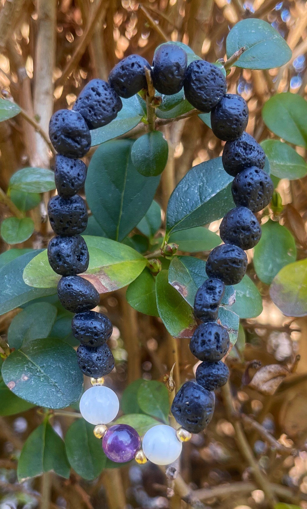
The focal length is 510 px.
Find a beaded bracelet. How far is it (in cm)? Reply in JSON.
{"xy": [219, 260], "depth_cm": 10.2}
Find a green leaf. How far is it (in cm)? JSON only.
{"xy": [99, 270], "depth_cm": 10.8}
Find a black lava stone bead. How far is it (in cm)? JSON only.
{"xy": [204, 85], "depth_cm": 9.9}
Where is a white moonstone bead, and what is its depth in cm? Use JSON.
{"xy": [161, 445], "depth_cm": 10.0}
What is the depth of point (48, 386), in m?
0.11
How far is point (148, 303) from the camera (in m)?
0.11
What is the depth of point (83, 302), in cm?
10.4
